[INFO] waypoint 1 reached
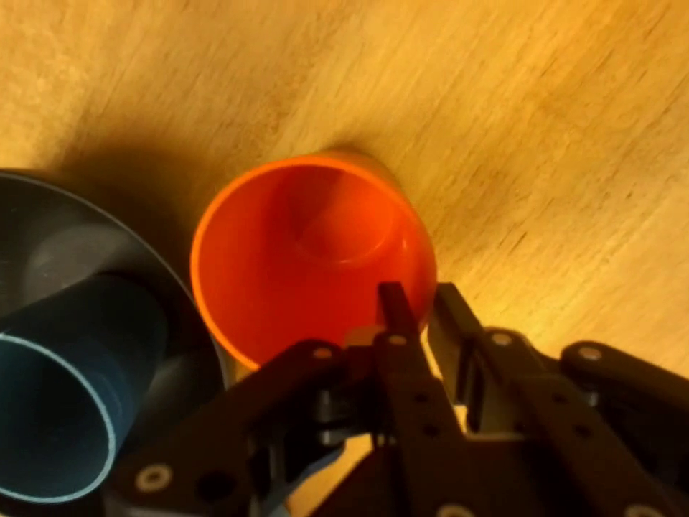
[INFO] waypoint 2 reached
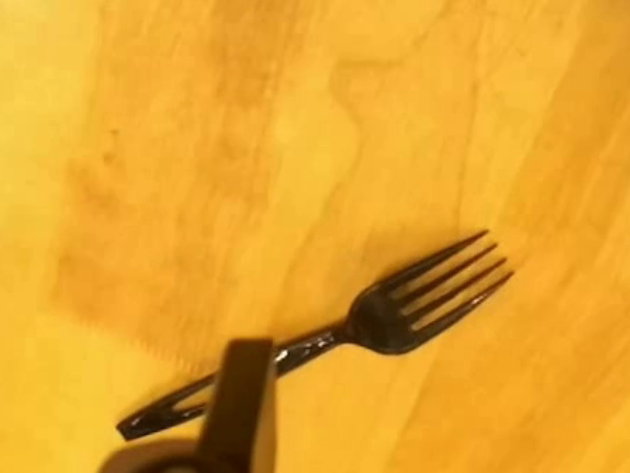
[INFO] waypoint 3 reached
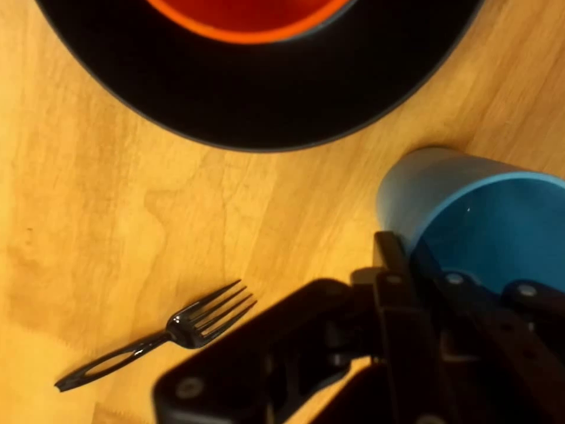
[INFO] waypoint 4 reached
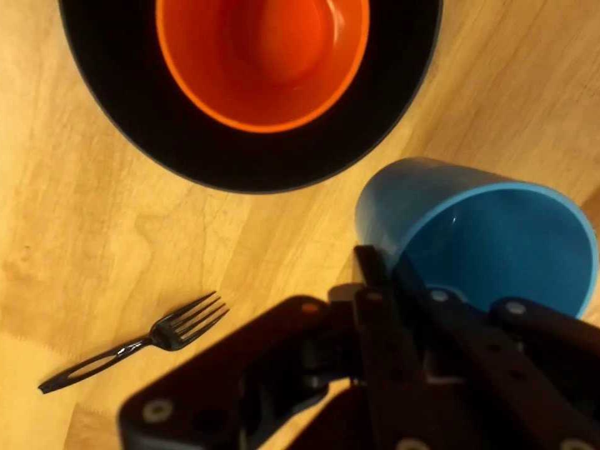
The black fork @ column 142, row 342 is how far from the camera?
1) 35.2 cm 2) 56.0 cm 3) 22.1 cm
1)
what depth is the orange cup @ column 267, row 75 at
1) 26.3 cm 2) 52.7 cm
1)
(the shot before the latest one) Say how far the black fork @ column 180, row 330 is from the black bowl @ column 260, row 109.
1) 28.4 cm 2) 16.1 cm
2)
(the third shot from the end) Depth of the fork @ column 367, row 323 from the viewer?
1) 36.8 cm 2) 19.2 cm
1)
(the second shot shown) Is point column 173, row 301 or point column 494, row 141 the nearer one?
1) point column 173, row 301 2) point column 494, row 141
2)
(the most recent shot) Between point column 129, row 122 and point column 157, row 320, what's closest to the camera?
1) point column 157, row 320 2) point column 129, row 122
2)
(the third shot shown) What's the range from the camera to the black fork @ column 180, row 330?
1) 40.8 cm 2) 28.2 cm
2)
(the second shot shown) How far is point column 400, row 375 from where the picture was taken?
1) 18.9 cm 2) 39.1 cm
2)
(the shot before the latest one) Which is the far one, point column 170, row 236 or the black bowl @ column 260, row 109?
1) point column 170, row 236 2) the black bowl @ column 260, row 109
1)
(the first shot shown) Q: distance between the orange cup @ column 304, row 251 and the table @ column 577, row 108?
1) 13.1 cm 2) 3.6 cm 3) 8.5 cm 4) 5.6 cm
1)
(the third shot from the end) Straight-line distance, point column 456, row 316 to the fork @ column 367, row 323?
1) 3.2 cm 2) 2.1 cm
1)
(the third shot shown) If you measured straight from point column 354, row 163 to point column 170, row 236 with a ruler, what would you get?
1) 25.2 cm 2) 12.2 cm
2)
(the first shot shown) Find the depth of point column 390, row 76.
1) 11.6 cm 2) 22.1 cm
2)
